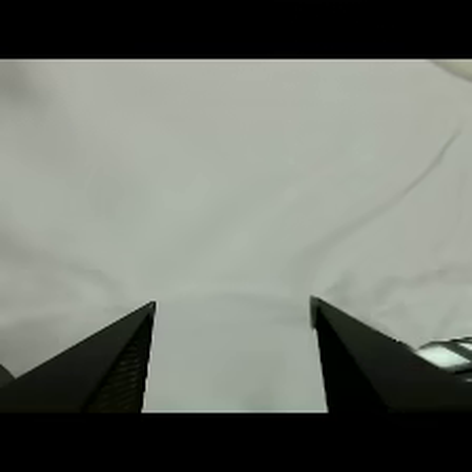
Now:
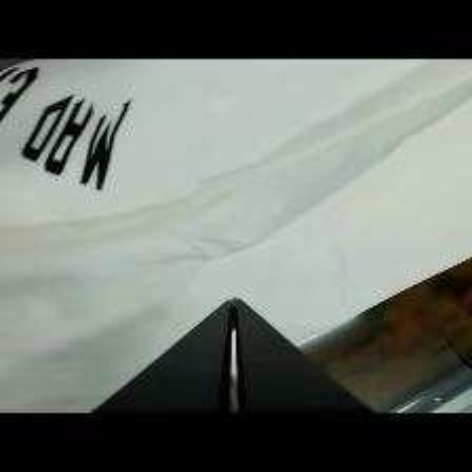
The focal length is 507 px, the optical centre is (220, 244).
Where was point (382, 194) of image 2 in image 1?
out of view
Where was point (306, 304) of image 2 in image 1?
out of view
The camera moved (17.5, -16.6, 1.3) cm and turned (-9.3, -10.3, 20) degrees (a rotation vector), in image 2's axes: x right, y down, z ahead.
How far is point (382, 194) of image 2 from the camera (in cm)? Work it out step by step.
Same point in image 1: out of view, so can't triangulate
Depth: about 29.1 cm
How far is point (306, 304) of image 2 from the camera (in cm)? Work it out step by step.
Same point in image 1: out of view, so can't triangulate
Depth: about 29.8 cm
